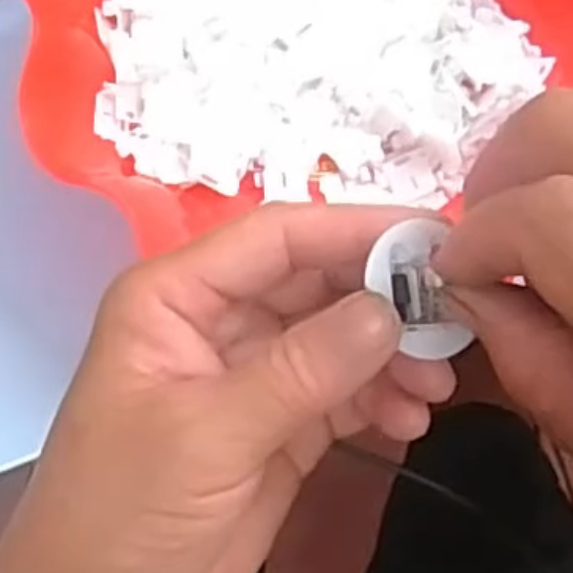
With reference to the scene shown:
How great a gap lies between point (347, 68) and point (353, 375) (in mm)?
200

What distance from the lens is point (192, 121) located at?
37.6cm

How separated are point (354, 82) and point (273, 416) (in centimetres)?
20.7

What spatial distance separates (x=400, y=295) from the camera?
0.761 ft

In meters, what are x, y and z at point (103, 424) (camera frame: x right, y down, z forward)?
(-0.042, 0.031, 0.224)

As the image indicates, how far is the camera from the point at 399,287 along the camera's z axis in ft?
0.763

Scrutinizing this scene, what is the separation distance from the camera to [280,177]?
387mm

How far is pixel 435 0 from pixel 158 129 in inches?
5.01

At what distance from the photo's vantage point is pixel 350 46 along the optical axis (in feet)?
1.282

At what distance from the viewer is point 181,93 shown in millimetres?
374

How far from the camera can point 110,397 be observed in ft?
0.743

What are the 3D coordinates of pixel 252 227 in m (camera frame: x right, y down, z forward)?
(-0.009, -0.015, 0.241)

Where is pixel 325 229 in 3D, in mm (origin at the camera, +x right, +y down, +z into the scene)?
(9, -15, 240)

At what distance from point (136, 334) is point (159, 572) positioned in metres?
0.053

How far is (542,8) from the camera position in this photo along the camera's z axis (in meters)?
0.386

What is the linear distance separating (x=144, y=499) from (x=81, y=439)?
2.2 cm

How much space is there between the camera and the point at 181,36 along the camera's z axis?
1.235 feet

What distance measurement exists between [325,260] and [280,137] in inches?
6.10
